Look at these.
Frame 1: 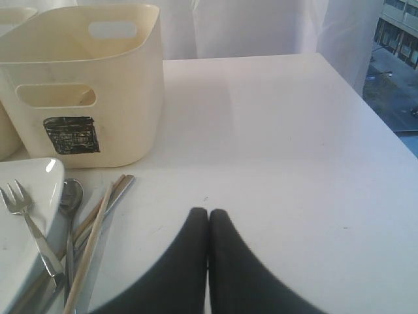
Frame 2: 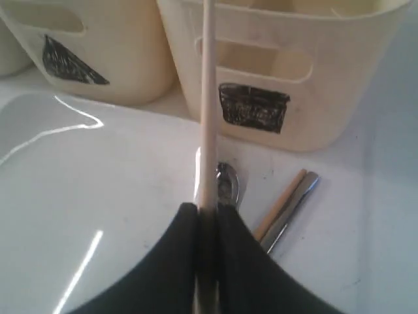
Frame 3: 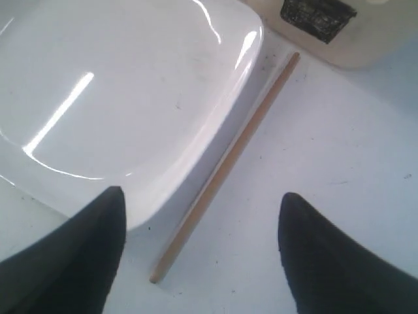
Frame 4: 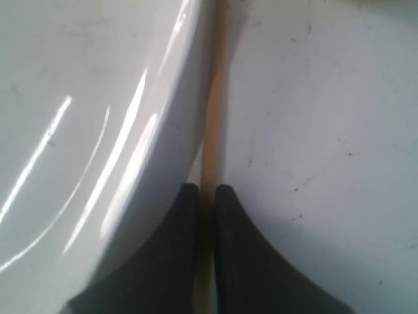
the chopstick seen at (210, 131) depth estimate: 124 millimetres
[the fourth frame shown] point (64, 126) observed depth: 126 millimetres
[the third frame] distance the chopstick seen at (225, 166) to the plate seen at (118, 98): 112 millimetres
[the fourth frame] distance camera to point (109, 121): 126 millimetres
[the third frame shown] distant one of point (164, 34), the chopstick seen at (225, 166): point (164, 34)
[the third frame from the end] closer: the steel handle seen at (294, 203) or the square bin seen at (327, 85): the square bin
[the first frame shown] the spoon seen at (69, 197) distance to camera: 349 millimetres
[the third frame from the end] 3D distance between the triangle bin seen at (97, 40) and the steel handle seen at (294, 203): 210 millimetres
